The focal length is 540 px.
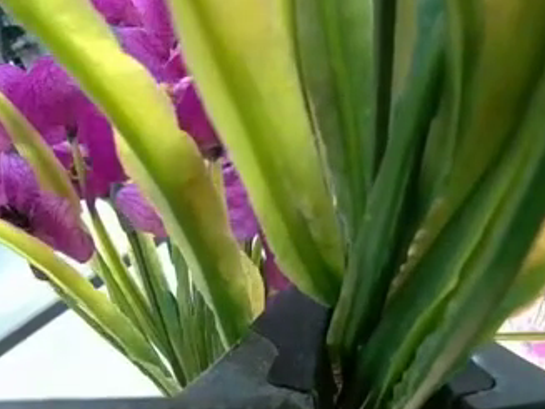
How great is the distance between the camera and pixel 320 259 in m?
0.086

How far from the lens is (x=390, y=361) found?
0.251 feet

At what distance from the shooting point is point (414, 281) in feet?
0.249

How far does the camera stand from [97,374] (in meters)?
1.588

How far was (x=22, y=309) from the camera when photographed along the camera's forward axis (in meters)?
1.875

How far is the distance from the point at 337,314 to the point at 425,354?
0.053 ft

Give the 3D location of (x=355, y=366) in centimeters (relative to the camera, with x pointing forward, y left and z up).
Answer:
(8.2, -1.3, -2.5)

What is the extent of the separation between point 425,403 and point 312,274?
0.094ft

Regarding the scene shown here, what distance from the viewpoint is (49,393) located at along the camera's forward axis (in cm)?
155.4

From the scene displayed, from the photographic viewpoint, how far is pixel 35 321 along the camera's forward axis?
181.5 cm

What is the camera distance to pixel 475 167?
6.7 centimetres

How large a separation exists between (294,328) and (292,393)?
17 millimetres

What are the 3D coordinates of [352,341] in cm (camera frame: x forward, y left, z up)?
(8.1, -1.2, -2.1)

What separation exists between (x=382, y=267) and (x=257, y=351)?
0.070 feet

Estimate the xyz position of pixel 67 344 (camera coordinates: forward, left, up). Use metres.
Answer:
(1.704, 0.631, -0.433)

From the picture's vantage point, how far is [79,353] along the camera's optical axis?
166.9 cm
